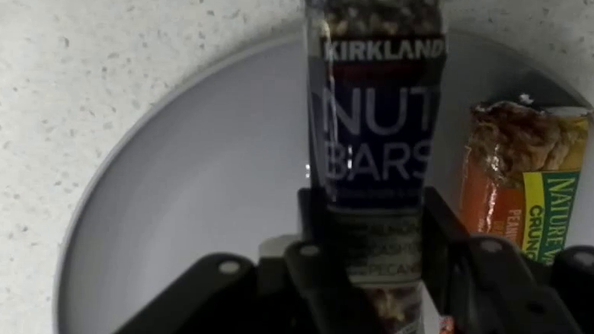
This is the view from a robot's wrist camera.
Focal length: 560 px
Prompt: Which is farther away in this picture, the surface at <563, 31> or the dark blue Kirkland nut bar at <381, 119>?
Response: the surface at <563, 31>

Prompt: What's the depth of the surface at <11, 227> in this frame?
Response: 22.8 cm

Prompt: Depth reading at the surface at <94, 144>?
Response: 22.2 cm

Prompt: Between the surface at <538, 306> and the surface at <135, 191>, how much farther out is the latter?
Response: 12.3 cm

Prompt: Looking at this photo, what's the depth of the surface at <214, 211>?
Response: 23.8 cm

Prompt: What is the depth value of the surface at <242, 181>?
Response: 23.5 cm

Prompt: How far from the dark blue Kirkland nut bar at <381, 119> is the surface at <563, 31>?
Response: 13.8 cm

